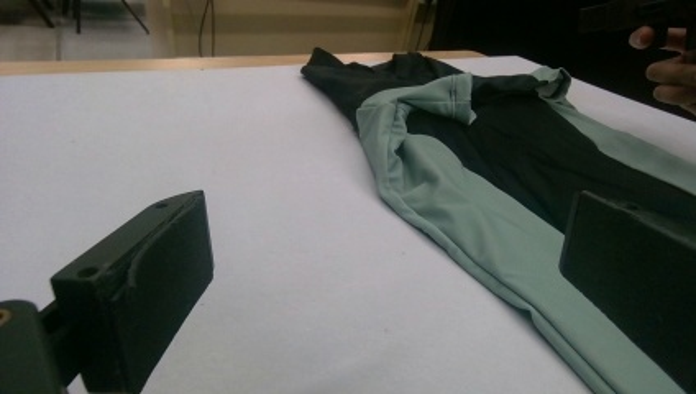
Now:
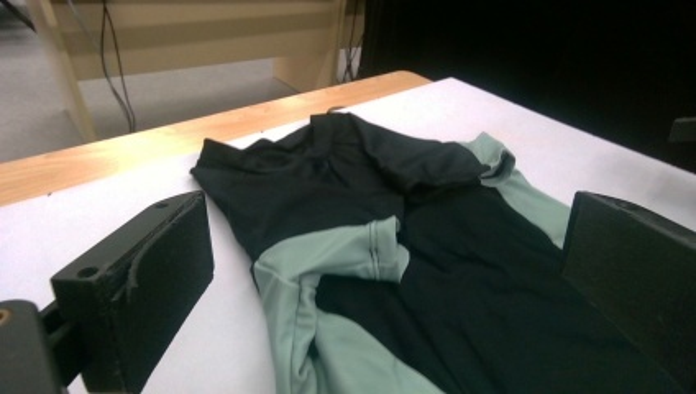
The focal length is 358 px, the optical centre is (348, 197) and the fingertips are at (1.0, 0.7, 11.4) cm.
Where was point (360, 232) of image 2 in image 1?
[443, 79]
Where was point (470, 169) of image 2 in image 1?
[529, 84]
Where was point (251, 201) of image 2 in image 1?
[356, 76]
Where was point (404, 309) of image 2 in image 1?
[471, 144]
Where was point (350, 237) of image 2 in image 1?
[436, 81]
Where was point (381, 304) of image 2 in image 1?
[454, 134]
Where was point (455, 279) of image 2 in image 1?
[512, 145]
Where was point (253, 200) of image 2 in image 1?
[355, 78]
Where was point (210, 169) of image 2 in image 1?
[319, 66]
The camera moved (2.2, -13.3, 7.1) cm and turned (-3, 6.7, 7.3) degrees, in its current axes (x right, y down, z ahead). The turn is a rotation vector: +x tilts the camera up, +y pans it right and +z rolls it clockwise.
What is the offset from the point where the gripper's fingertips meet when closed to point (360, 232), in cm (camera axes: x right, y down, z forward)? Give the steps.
Same point in image 1: (443, 79)
Lens distortion: small
Corrected for the turn = (443, 79) rotated by (3, -6.7, -7.3) degrees = (384, 52)
Disparity in y = 52 - 232 = -180 px
Pixels from centre = 52 - 197 = -145 px
Depth = (focal length × move down - pixels from centre × move ahead) / disparity = (358 × (-13.3) - (-145) × 7.1) / (-180) = (-4761.4 - (-1029.5)) / (-180) = -3731.9 / (-180) = 20.7 cm
Right of the camera = (x - centre x) × depth / focal length = (360 - 348) × 20.7 / 358 = 0.7 cm
Down from the camera = (y - centre y) × depth / focal length = (232 - 197) × 20.7 / 358 = 2.0 cm
From the fingertips = (right, down, depth) - fingertips = (0.7, 2.0, 20.7) - (1.0, 0.7, 11.4) = (-0.3, 1.3, 9.3) cm
Between the fingers? no
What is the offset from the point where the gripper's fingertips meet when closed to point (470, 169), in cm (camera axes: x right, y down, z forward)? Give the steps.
Same point in image 1: (529, 84)
Lens distortion: small
Corrected for the turn = (529, 84) rotated by (3, -6.7, -7.3) degrees = (466, 50)
Disparity in y = 50 - 169 = -119 px
Pixels from centre = 50 - 197 = -147 px
Depth = (focal length × move down - pixels from centre × move ahead) / disparity = (358 × (-13.3) - (-147) × 7.1) / (-119) = (-4761.4 - (-1043.7)) / (-119) = -3717.7 / (-119) = 31.2 cm
Right of the camera = (x - centre x) × depth / focal length = (470 - 348) × 31.2 / 358 = 10.6 cm
Down from the camera = (y - centre y) × depth / focal length = (169 - 197) × 31.2 / 358 = -2.4 cm
From the fingertips = (right, down, depth) - fingertips = (10.6, -2.4, 31.2) - (1.0, 0.7, 11.4) = (9.6, -3.1, 19.8) cm
Between the fingers? no
